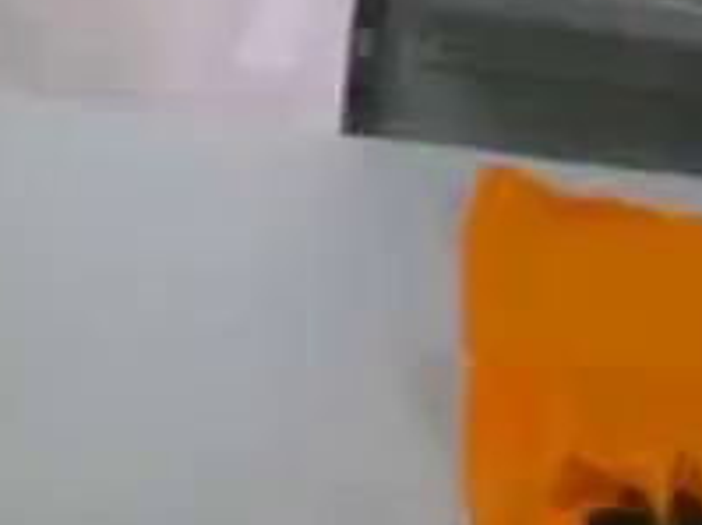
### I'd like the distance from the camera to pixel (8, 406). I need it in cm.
Approximately 33.6 cm

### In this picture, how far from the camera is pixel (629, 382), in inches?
Approximately 14.5 in

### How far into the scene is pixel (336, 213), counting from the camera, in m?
Approximately 0.455 m

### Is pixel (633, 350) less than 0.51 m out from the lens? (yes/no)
Yes

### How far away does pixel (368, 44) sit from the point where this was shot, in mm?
Approximately 984 mm

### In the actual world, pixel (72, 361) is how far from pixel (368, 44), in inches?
Approximately 26.3 in

